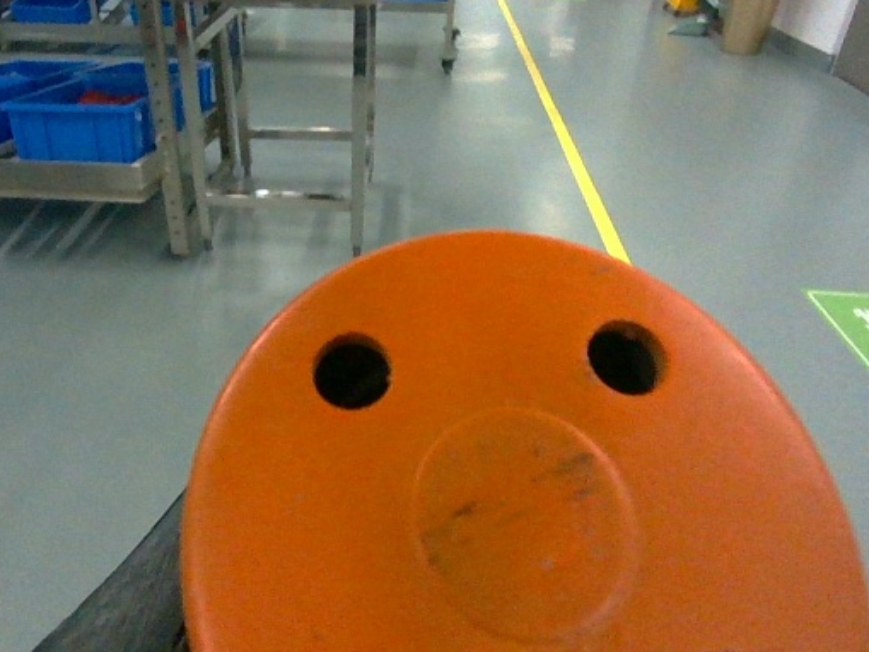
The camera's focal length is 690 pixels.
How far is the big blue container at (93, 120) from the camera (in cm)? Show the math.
Real span ~ 36.6 cm
Edges: (14, 137), (151, 108)
Span in pixels = sqrt((151 - 14)**2 + (137 - 108)**2) = 140 px
Depth = focal length * real span / span in pixels = 690 * 36.6 / 140 = 180.4 cm
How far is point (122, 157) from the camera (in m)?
1.825
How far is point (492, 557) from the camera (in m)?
0.070
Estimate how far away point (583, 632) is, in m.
0.065
